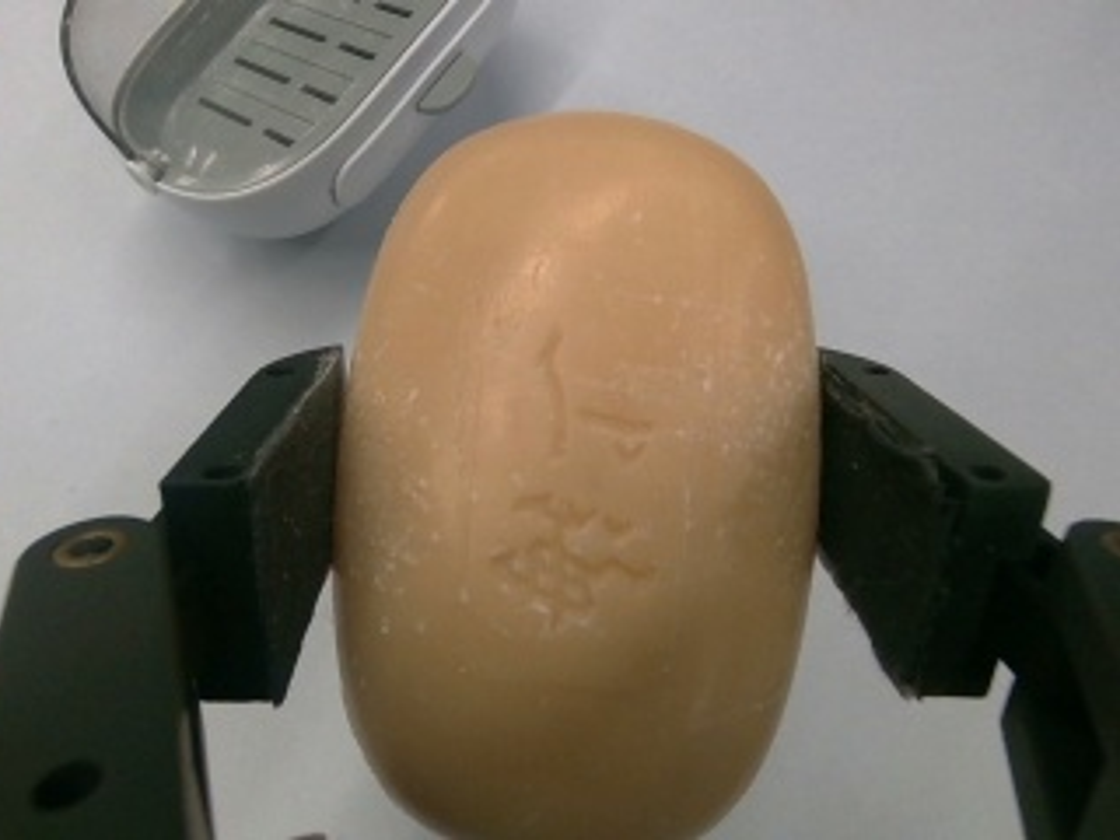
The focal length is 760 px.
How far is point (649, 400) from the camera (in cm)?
8.3
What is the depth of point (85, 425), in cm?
22.8
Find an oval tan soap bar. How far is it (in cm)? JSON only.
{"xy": [579, 428], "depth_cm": 8.2}
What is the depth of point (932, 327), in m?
0.215
